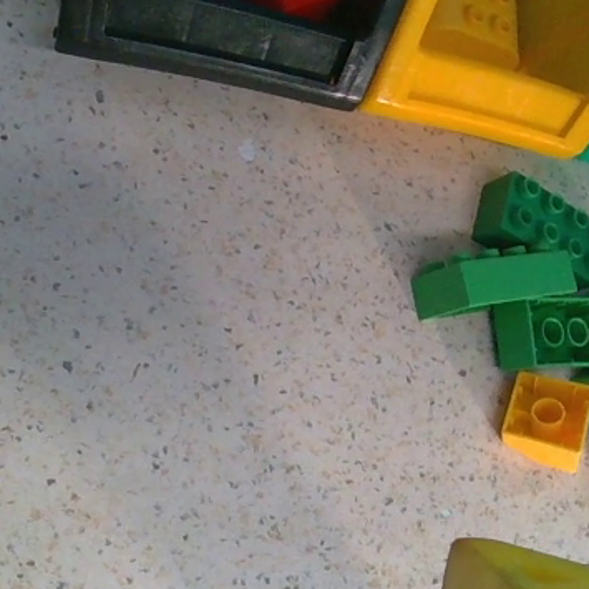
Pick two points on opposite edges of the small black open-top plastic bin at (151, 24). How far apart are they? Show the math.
True size ≈ 12.1 cm
Edges: (58, 23), (395, 23)
Apparent size = 395 − 58 = 337 px
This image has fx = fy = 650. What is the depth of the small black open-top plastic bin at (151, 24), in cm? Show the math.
Distance from the camera = focal length × true size / apparent size = 650 × 12.1 / 337 = 23.3 cm
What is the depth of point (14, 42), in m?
0.240
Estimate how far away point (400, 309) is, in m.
0.285
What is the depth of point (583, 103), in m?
0.283
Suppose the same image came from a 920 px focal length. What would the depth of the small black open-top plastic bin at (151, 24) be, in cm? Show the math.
Distance from the camera = focal length × true size / apparent size = 920 × 12.1 / 337 = 33.0 cm
